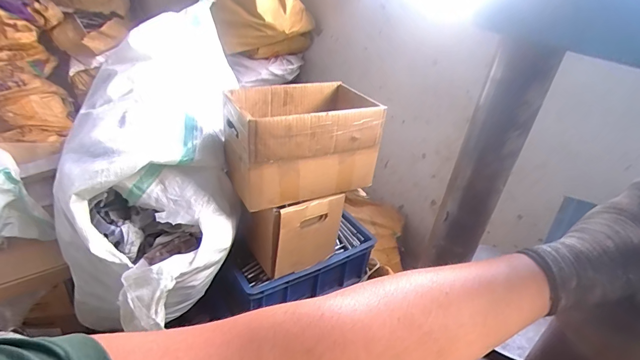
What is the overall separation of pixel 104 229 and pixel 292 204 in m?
0.369

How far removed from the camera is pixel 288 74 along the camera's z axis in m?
1.451

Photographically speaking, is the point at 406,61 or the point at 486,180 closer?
the point at 486,180

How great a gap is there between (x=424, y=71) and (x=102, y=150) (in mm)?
928

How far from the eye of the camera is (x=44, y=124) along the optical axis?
1499 mm

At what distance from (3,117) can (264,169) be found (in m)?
1.391

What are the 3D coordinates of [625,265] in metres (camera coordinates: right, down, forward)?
(0.244, 0.068, 0.282)

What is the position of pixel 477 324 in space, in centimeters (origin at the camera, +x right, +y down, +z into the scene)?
(11.7, 10.7, 26.1)

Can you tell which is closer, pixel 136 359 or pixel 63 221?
pixel 136 359

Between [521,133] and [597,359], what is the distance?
239 millimetres

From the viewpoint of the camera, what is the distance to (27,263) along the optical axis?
0.786m

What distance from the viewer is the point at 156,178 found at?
0.693 meters

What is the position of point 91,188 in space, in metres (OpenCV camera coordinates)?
(-0.398, 0.015, 0.613)

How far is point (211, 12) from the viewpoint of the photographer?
101.7cm

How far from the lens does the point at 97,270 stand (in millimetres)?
724

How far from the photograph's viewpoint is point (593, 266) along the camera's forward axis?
0.964ft

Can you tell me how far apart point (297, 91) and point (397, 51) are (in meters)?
0.551

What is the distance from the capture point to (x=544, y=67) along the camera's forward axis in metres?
0.340

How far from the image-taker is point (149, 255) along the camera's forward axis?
0.710m

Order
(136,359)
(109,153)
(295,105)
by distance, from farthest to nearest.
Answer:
(295,105) → (109,153) → (136,359)

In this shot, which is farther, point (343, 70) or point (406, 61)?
point (343, 70)

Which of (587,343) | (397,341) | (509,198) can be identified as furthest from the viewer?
(509,198)

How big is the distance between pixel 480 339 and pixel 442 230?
0.227 m
